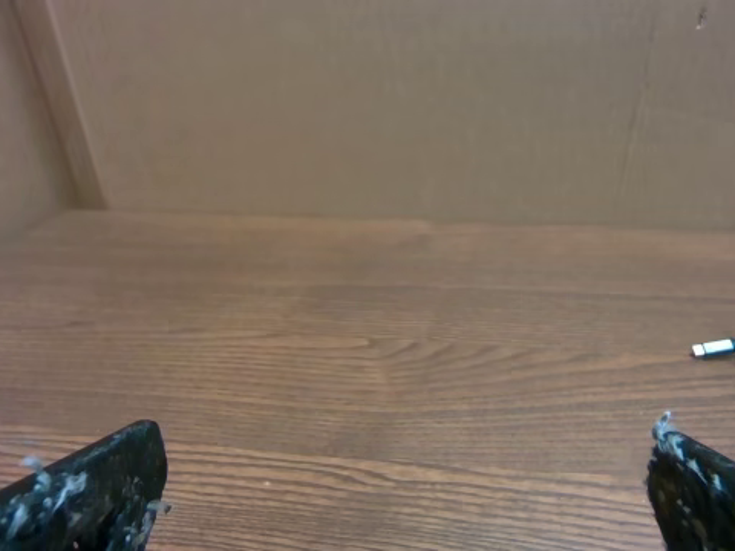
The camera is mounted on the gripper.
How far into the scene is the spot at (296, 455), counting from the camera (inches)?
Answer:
About 12.4 in from the camera.
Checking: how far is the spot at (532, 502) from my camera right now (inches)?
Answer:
Looks like 10.6 in.
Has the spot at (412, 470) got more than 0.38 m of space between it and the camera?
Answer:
no
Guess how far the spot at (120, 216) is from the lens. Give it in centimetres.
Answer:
The spot at (120, 216) sits about 69.9 cm away.
